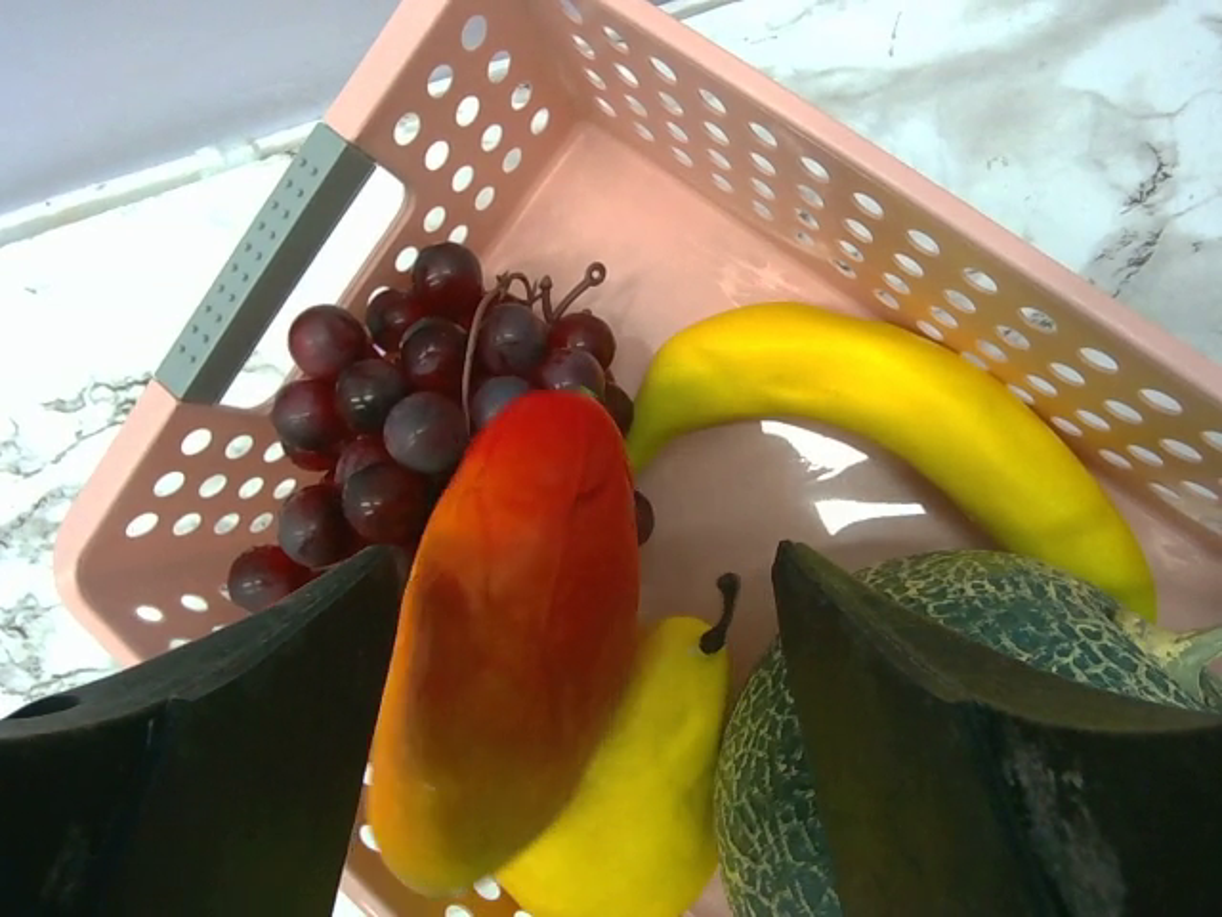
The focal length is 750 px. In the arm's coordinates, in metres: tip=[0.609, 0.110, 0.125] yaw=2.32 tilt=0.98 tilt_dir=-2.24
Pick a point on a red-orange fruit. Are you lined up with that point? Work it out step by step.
Red-orange fruit: pixel (506, 652)
Going straight down, the gripper lands at: (585, 561)
Offset right in the picture: about -0.012 m
Offset up in the picture: about -0.016 m
Picture right, in the arm's axes = (cos(yaw), sin(yaw)) = (cos(2.32), sin(2.32)) = (-0.681, 0.732)
Picture up, in the arm's axes = (-sin(yaw), cos(yaw)) = (-0.732, -0.681)
Move = offset right * picture right + offset up * picture up = -0.012 * (-0.681, 0.732) + (-0.016) * (-0.732, -0.681) = (0.020, 0.002) m
Target = tip + move = (0.609, 0.110) + (0.020, 0.002) = (0.629, 0.112) m
Distance to move = sqrt(0.020^2 + 0.002^2) = 0.02010 m
Lined up (within 0.02 m)? 0.02010 >= 0.02, so no
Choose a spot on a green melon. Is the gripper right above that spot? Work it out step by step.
Green melon: pixel (770, 824)
Going straight down, the gripper lands at: (585, 561)
Offset right in the picture: about 0.034 m
Offset up in the picture: about -0.053 m
Picture right, in the arm's axes = (cos(yaw), sin(yaw)) = (cos(2.32), sin(2.32)) = (-0.681, 0.732)
Picture up, in the arm's axes = (-sin(yaw), cos(yaw)) = (-0.732, -0.681)
Move = offset right * picture right + offset up * picture up = 0.034 * (-0.681, 0.732) + (-0.053) * (-0.732, -0.681) = (0.016, 0.061) m
Target = tip + move = (0.609, 0.110) + (0.016, 0.061) = (0.625, 0.171) m
Distance to move = sqrt(0.016^2 + 0.061^2) = 0.063 m
Lined up (within 0.02 m)? 0.063 >= 0.02, so no
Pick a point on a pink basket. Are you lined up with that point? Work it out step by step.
Pink basket: pixel (764, 172)
Going straight down, the gripper lands at: (585, 561)
Offset right in the picture: about 0.036 m
Offset up in the picture: about 0.096 m
Picture right, in the arm's axes = (cos(yaw), sin(yaw)) = (cos(2.32), sin(2.32)) = (-0.681, 0.732)
Picture up, in the arm's axes = (-sin(yaw), cos(yaw)) = (-0.732, -0.681)
Move = offset right * picture right + offset up * picture up = 0.036 * (-0.681, 0.732) + 0.096 * (-0.732, -0.681) = (-0.095, -0.039) m
Target = tip + move = (0.609, 0.110) + (-0.095, -0.039) = (0.514, 0.071) m
Distance to move = sqrt((-0.095)^2 + (-0.039)^2) = 0.103 m
Lined up (within 0.02 m)? 0.103 >= 0.02, so no
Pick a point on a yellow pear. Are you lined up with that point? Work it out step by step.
Yellow pear: pixel (631, 824)
Going straight down, the gripper lands at: (585, 561)
Offset right in the picture: about 0.001 m
Offset up in the picture: about -0.064 m
Picture right, in the arm's axes = (cos(yaw), sin(yaw)) = (cos(2.32), sin(2.32)) = (-0.681, 0.732)
Picture up, in the arm's axes = (-sin(yaw), cos(yaw)) = (-0.732, -0.681)
Move = offset right * picture right + offset up * picture up = 0.001 * (-0.681, 0.732) + (-0.064) * (-0.732, -0.681) = (0.046, 0.044) m
Target = tip + move = (0.609, 0.110) + (0.046, 0.044) = (0.655, 0.154) m
Distance to move = sqrt(0.046^2 + 0.044^2) = 0.064 m
Lined up (within 0.02 m)? 0.064 >= 0.02, so no
